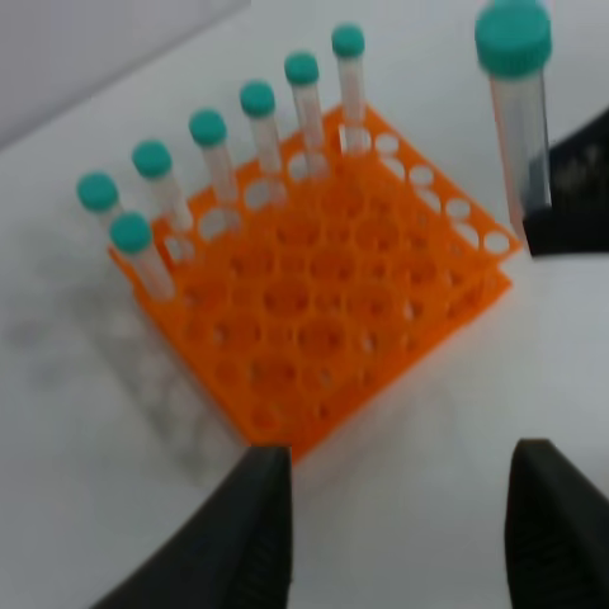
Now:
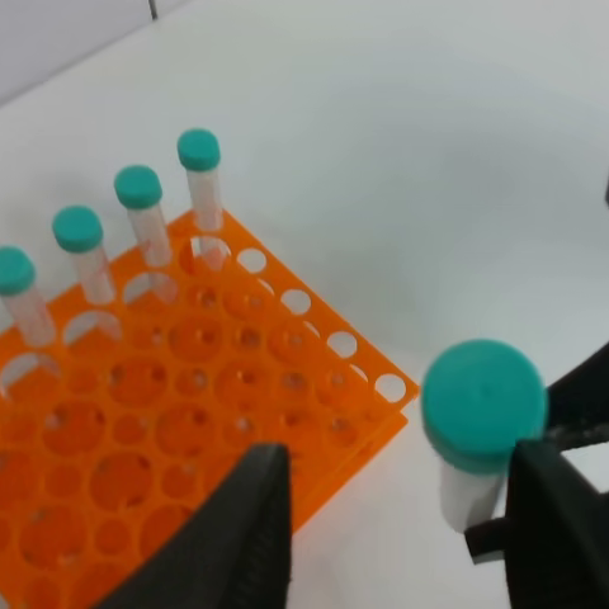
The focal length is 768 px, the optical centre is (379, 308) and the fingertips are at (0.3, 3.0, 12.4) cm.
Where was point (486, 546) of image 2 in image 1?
[542, 241]
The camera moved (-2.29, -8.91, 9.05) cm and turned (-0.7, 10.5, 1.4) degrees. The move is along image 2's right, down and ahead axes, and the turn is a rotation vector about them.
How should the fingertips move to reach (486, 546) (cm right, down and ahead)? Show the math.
Match in image 1: (542, 241)
Lens distortion: small
Corrected for the turn = (542, 241) rotated by (0.7, -10.5, -1.4) degrees = (397, 231)
Parallax in y = 231 - 546 = -315 px
Pixels from centre = 231 - 308 = -77 px
Depth = (focal length × move down - pixels from centre × move ahead) / parallax = (768 × (-8.91) - (-77) × 9.05) / (-315) = (-6842.88 - (-696.85)) / (-315) = -6146.03 / (-315) = 19.5 cm
Right of the camera = (x - centre x) × depth / focal length = (486 - 379) × 19.5 / 768 = 2.7 cm
Down from the camera = (y - centre y) × depth / focal length = (546 - 308) × 19.5 / 768 = 6.0 cm
Offset = (right, down, depth) - fingertips = (2.7, 6.0, 19.5) - (0.3, 3.0, 12.4) = (2.4, 3.0, 7.1) cm
Is that point where the fingertips would close? no
